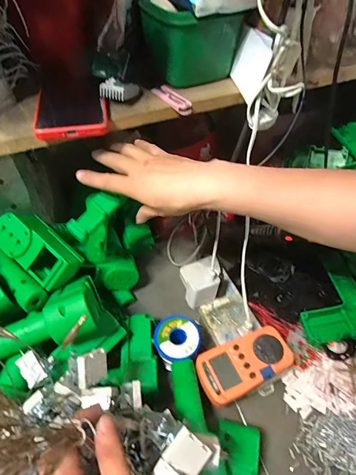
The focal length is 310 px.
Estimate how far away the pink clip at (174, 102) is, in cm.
38.7
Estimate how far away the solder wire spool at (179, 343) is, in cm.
46.5
